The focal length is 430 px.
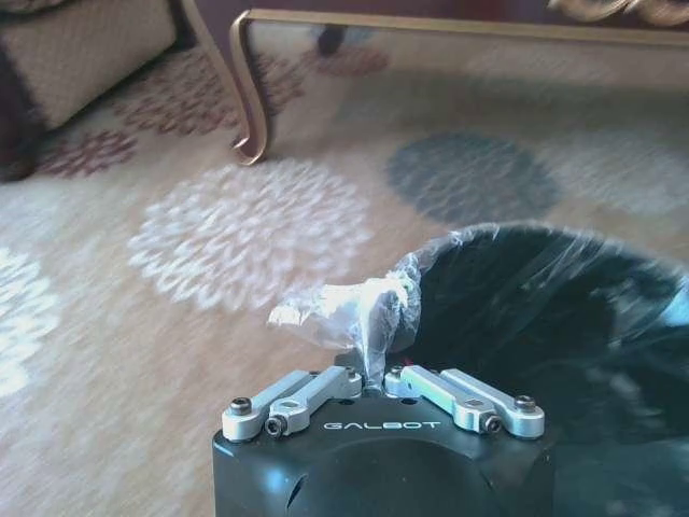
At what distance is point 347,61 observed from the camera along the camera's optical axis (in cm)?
140.7

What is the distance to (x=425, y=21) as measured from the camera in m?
0.694

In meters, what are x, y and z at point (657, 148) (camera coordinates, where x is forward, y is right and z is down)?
(1.014, 0.750, -0.282)

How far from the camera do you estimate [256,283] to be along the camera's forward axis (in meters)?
0.717

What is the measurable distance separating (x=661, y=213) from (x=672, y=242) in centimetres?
8.9

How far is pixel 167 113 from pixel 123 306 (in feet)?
2.260

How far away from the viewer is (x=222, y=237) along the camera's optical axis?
2.624 feet

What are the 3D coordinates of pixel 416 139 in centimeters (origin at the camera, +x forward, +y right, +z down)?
(104.9, 17.2, -31.0)

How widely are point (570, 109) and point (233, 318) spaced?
1065 mm

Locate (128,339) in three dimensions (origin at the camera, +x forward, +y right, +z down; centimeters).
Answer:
(63.9, -33.0, 11.3)

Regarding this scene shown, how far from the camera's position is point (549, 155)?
99.6cm

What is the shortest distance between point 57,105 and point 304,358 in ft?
2.927

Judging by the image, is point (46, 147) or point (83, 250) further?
point (46, 147)

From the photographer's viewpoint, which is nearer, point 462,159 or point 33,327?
point 33,327

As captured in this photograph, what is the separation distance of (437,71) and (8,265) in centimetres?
123.9

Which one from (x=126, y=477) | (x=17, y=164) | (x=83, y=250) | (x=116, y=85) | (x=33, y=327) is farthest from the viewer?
(x=116, y=85)

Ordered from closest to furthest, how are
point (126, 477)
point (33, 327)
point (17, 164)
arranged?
1. point (126, 477)
2. point (33, 327)
3. point (17, 164)

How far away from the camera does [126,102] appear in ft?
3.956

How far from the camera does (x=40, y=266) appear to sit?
2.456 feet

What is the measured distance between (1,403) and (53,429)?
3.73 inches

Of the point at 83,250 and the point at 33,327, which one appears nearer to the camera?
the point at 33,327

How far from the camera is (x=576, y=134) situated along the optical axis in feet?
3.489

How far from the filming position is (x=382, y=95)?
1228mm
